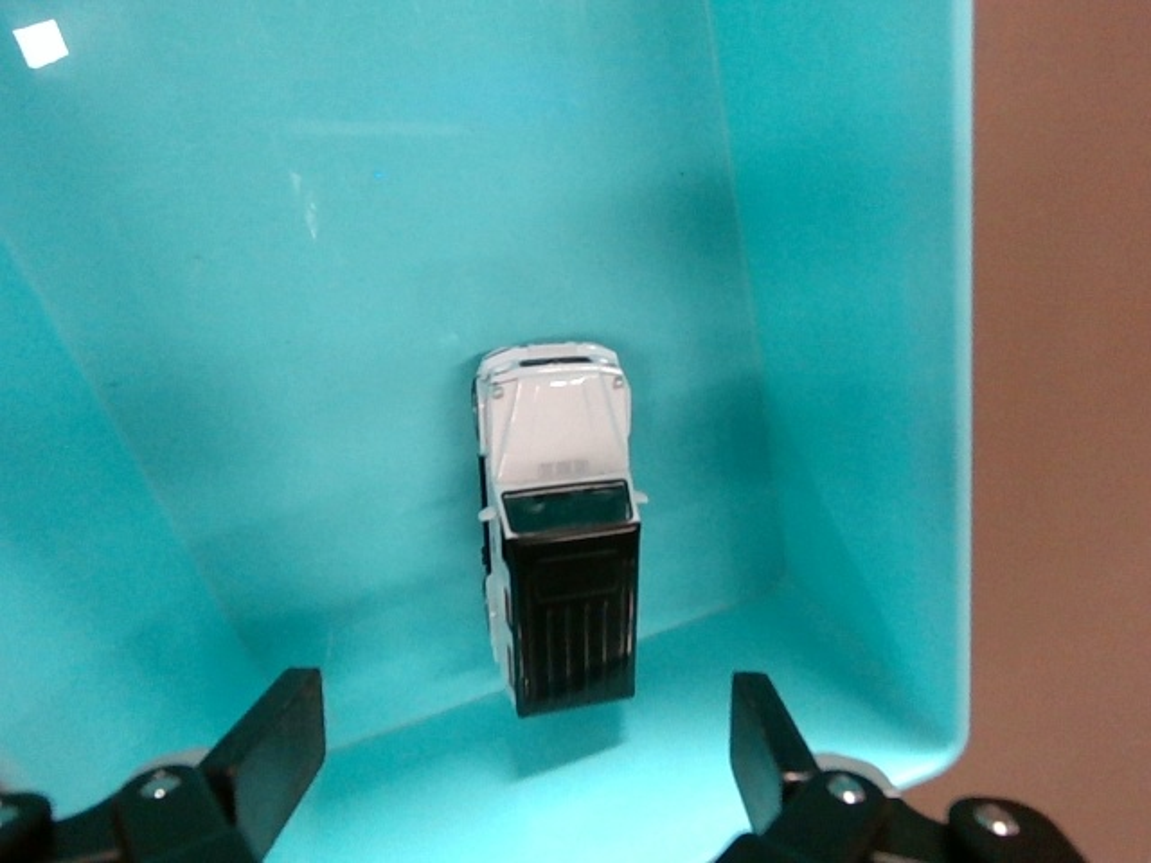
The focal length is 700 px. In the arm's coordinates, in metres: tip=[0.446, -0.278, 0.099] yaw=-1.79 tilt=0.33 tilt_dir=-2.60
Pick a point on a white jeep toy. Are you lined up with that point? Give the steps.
White jeep toy: at (554, 540)
Going straight down, the gripper lands at: (498, 559)
Offset right in the image ≈ 0.018 m
Offset up in the image ≈ 0.007 m
Image right, in the arm's axes = (cos(yaw), sin(yaw)) = (cos(-1.79), sin(-1.79)) = (-0.217, -0.976)
Image up, in the arm's axes = (-sin(yaw), cos(yaw)) = (0.976, -0.217)
Move = offset right · image right + offset up · image up = 0.018 · (-0.217, -0.976) + 0.007 · (0.976, -0.217) = (0.003, -0.019) m
New position = tip + move = (0.446, -0.278) + (0.003, -0.019) = (0.449, -0.297) m
Length of the move = √(0.003² + (-0.019)²) = 0.019 m
Lined up (within 0.02 m)? 0.019 < 0.02, so yes
